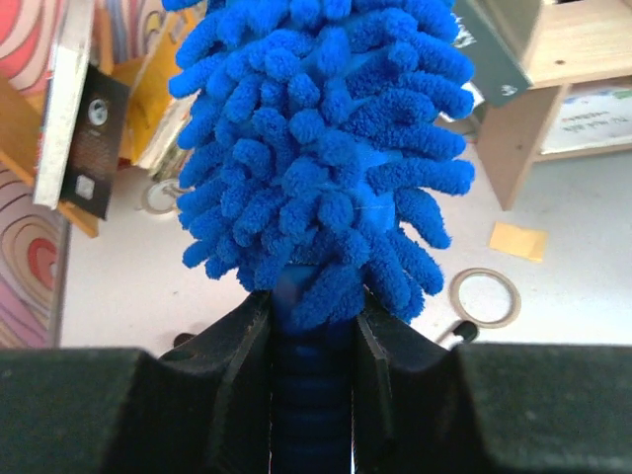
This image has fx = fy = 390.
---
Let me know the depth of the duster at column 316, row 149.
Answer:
101 millimeters
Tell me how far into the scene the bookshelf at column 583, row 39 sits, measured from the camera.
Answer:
460 millimeters
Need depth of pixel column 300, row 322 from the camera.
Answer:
105 millimeters
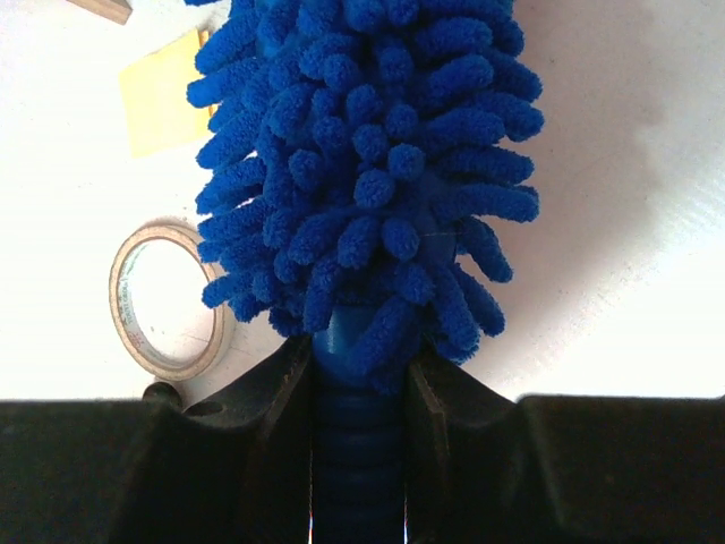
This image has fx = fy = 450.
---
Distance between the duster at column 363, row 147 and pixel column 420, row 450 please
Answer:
62 millimeters
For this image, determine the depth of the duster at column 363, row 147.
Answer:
94 millimeters
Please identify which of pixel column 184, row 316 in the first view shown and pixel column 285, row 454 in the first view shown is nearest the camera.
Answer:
pixel column 285, row 454 in the first view shown
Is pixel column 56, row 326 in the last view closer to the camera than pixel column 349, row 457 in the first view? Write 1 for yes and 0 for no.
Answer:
0
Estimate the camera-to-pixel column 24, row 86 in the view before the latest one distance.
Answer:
666 millimeters
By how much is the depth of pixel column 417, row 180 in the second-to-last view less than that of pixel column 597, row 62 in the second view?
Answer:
60 millimeters
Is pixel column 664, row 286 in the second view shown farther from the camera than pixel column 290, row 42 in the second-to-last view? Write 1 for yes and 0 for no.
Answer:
1
